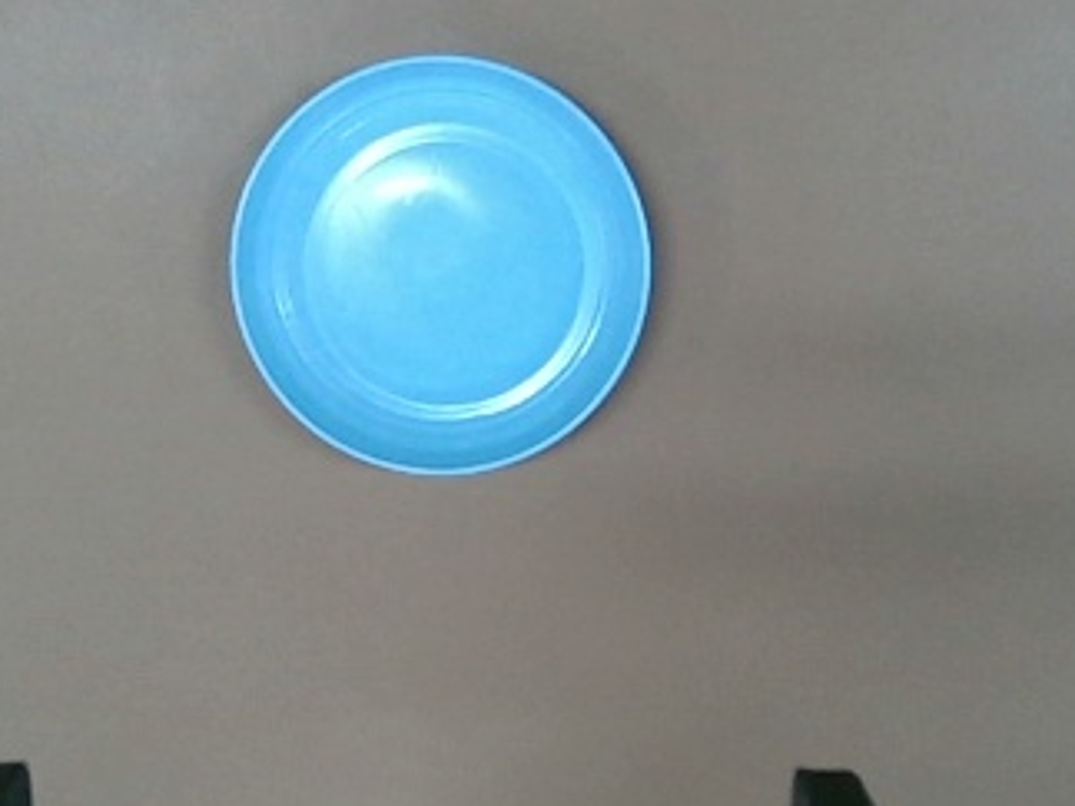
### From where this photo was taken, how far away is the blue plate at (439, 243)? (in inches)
approximately 24.8 inches

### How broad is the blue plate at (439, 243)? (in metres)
approximately 0.199 metres

